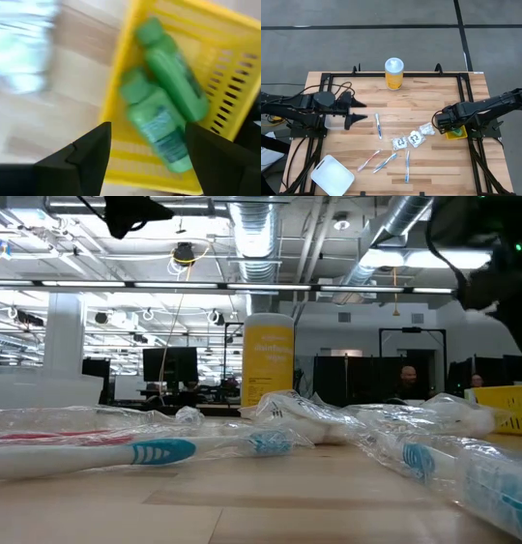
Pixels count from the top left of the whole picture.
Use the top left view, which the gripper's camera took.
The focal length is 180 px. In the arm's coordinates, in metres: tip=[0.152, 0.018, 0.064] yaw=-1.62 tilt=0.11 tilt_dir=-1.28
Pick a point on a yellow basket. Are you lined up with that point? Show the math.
Yellow basket: at (251, 71)
Going straight down, the gripper lands at: (141, 109)
Error right in the image ≈ 0.094 m
Error up in the image ≈ 0.029 m
Image right, in the arm's axes = (cos(yaw), sin(yaw)) = (cos(-1.62), sin(-1.62)) = (-0.049, -0.999)
Image up, in the arm's axes = (-sin(yaw), cos(yaw)) = (0.999, -0.049)
Move = error right × image right + error up × image up = 0.094 × (-0.049, -0.999) + 0.029 × (0.999, -0.049) = (0.024, -0.095) m
Target = tip + move = (0.152, 0.018) + (0.024, -0.095) = (0.176, -0.077) m
Distance to move = √(0.024² + (-0.095)²) = 0.098 m
Lined up (within 0.02 m)? 0.098 ≥ 0.02, so no
